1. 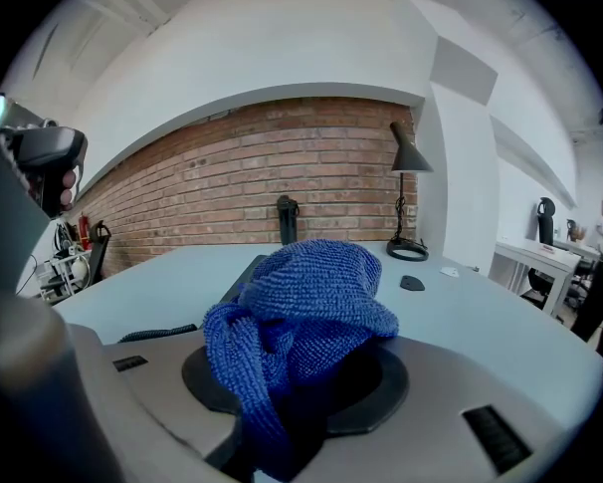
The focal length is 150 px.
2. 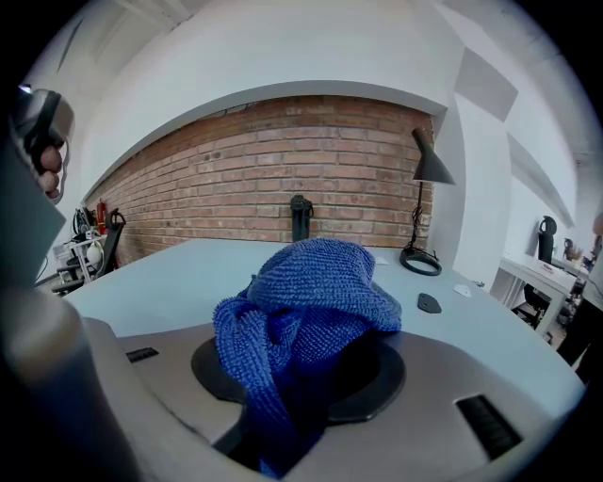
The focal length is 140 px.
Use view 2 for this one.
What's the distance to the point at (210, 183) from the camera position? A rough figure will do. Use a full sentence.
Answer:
The point at (210, 183) is at a depth of 0.65 meters.
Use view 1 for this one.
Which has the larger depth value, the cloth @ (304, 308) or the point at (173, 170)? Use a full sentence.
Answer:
Ranking the cloth @ (304, 308) and the point at (173, 170) by depth, the farther comes out as the point at (173, 170).
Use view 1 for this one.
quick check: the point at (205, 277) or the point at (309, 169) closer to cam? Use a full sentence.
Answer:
The point at (205, 277) and the point at (309, 169) differ in depth, and the closer of them is the point at (205, 277).
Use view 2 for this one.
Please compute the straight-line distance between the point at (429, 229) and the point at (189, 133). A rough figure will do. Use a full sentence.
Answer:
distance from the point at (429, 229) to the point at (189, 133) is roughly 1.42 meters
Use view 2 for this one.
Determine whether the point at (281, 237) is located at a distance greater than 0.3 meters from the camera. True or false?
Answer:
True
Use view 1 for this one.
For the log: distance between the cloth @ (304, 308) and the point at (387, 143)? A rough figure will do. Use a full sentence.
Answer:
The point at (387, 143) lies at a distance from the cloth @ (304, 308) of about 0.81 meters.
